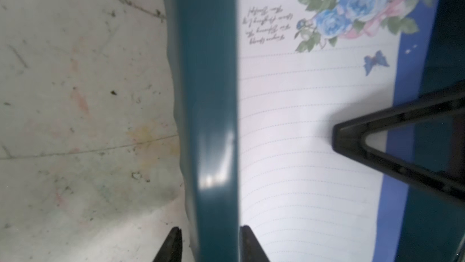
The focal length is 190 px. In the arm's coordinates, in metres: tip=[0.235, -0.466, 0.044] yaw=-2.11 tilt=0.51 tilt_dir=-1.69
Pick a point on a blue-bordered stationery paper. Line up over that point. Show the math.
Blue-bordered stationery paper: at (335, 24)
Where the gripper would land: (192, 206)
Offset right in the image ≈ 0.076 m
Offset up in the image ≈ 0.098 m
Image right, in the arm's axes = (cos(yaw), sin(yaw)) = (cos(-2.11), sin(-2.11)) = (-0.513, -0.858)
Image up, in the arm's axes = (-sin(yaw), cos(yaw)) = (0.858, -0.513)
Move = offset right * image right + offset up * image up = 0.076 * (-0.513, -0.858) + 0.098 * (0.858, -0.513) = (0.045, -0.115) m
Goal = tip + move = (0.235, -0.466) + (0.045, -0.115) = (0.280, -0.581) m
Distance to move = sqrt(0.045^2 + (-0.115)^2) = 0.123 m
Lined up to begin with (within 0.02 m)? 0.123 >= 0.02, so no
